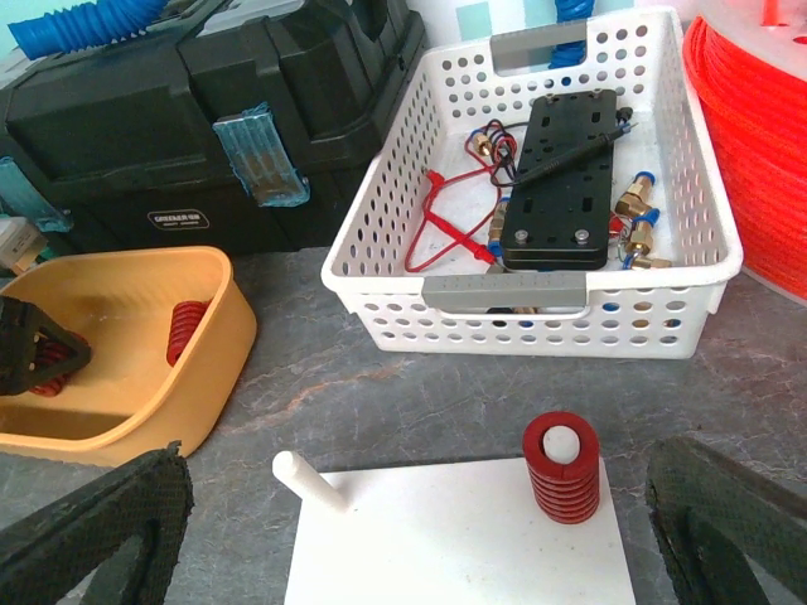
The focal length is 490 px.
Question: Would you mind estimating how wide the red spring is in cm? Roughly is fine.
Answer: about 3 centimeters

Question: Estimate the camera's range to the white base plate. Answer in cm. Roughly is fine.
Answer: about 23 centimeters

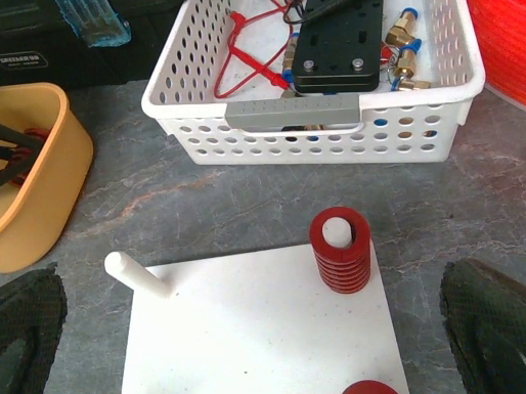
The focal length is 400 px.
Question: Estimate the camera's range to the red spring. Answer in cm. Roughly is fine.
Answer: about 19 centimeters

